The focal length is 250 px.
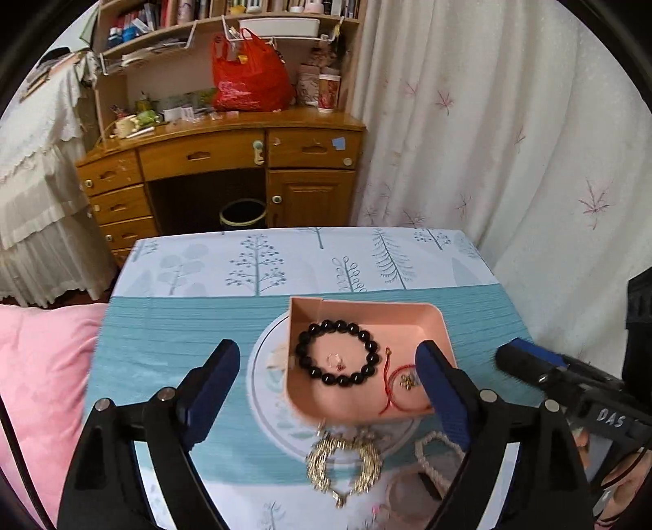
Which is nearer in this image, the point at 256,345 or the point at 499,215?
the point at 256,345

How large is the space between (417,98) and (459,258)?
0.40 metres

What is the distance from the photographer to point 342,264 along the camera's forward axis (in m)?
0.38

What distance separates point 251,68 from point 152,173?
528 millimetres

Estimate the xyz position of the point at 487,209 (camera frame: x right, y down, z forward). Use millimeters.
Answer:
(340, -139, 429)

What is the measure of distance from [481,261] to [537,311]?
15.5 cm

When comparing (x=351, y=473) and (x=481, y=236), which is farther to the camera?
(x=481, y=236)

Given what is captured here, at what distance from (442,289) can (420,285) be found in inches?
1.57

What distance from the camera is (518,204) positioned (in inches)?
14.15

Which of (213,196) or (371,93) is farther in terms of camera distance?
(213,196)

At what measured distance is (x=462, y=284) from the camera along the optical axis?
373 mm

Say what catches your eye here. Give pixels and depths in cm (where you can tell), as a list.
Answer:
- pink tray [366,312]: 28.4 cm
- tree-print tablecloth [171,350]: 25.0 cm
- black bead bracelet [338,352]

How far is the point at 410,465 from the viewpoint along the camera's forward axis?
19.0 cm

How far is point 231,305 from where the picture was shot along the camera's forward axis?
30.5 centimetres

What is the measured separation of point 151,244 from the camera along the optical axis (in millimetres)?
364

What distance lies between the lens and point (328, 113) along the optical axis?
34.63 inches

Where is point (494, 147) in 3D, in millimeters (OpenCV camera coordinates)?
(331, -250, 354)

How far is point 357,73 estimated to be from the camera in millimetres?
754
